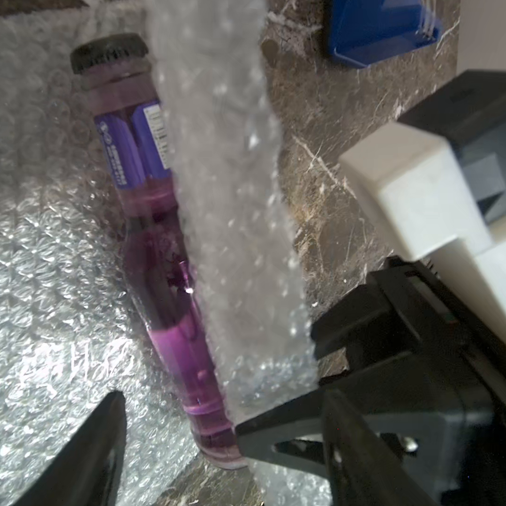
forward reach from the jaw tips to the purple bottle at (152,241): 5.3 centimeters.
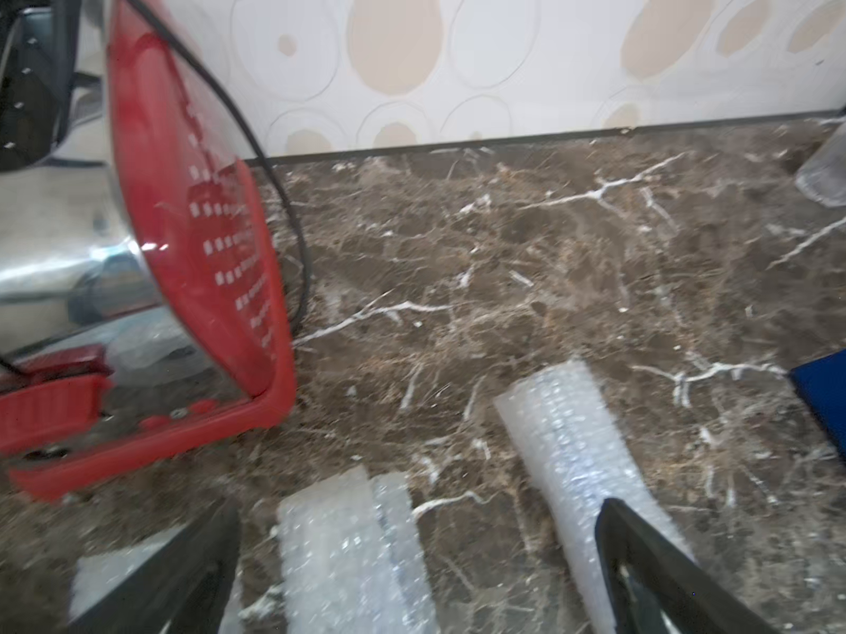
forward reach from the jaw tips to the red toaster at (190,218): 10.3 centimeters.
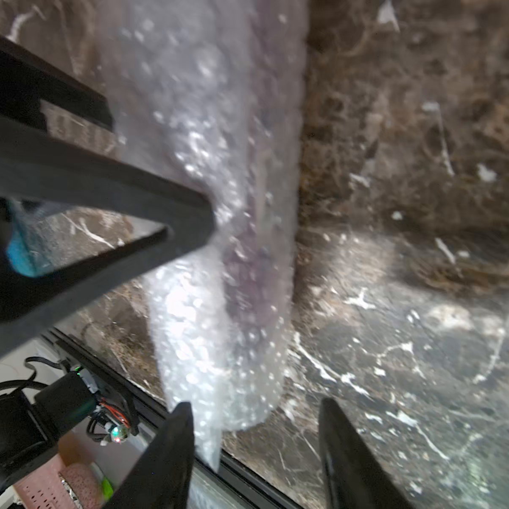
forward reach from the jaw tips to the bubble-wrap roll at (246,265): 3.2 centimeters.
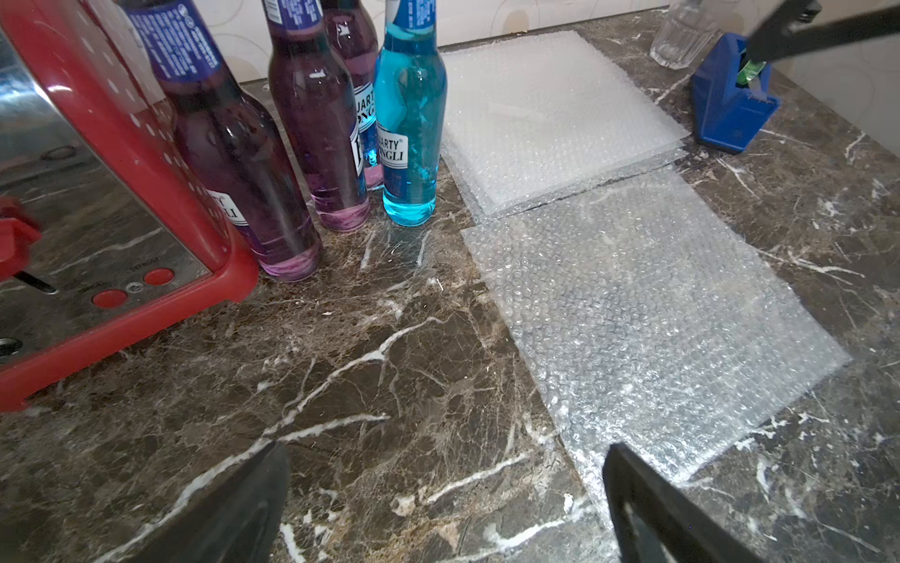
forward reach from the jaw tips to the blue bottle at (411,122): 18.6 centimeters.
